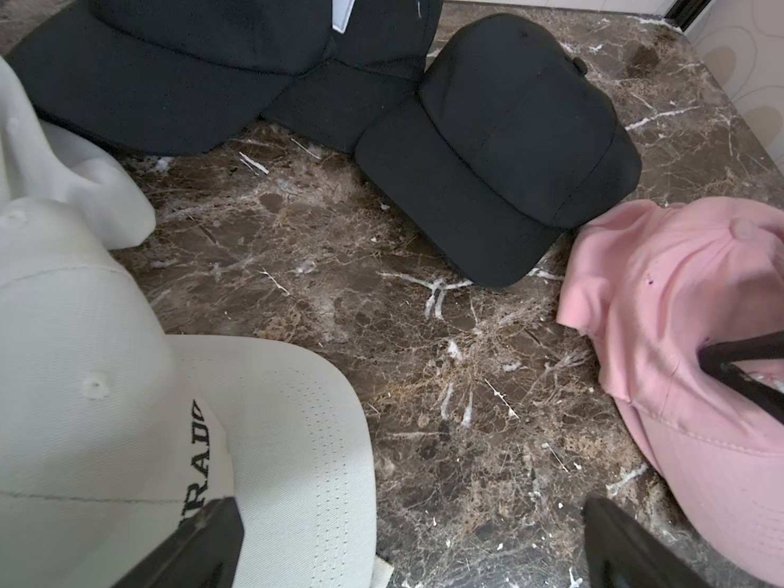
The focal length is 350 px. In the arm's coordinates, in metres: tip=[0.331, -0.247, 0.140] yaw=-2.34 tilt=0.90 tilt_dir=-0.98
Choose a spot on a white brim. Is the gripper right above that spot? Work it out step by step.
White brim: pixel (301, 464)
Where the gripper would land: (356, 493)
Error right in the image ≈ -0.032 m
Error up in the image ≈ 0.014 m
Image right, in the arm's axes = (cos(yaw), sin(yaw)) = (cos(-2.34), sin(-2.34)) = (-0.696, -0.718)
Image up, in the arm's axes = (-sin(yaw), cos(yaw)) = (0.718, -0.696)
Move = error right × image right + error up × image up = -0.032 × (-0.696, -0.718) + 0.014 × (0.718, -0.696) = (0.032, 0.013) m
Target = tip + move = (0.331, -0.247) + (0.032, 0.013) = (0.363, -0.234) m
Distance to move = √(0.032² + 0.013²) = 0.035 m
Lined up (within 0.02 m)? 0.035 ≥ 0.02, so no
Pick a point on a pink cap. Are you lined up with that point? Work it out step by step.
Pink cap: pixel (685, 306)
Where the gripper would land: (356, 493)
Error right in the image ≈ 0.212 m
Error up in the image ≈ 0.106 m
Image right, in the arm's axes = (cos(yaw), sin(yaw)) = (cos(-2.34), sin(-2.34)) = (-0.696, -0.718)
Image up, in the arm's axes = (-sin(yaw), cos(yaw)) = (0.718, -0.696)
Move = error right × image right + error up × image up = 0.212 × (-0.696, -0.718) + 0.106 × (0.718, -0.696) = (-0.071, -0.226) m
Target = tip + move = (0.331, -0.247) + (-0.071, -0.226) = (0.260, -0.473) m
Distance to move = √((-0.071)² + (-0.226)²) = 0.237 m
Lined up (within 0.02 m)? 0.237 ≥ 0.02, so no
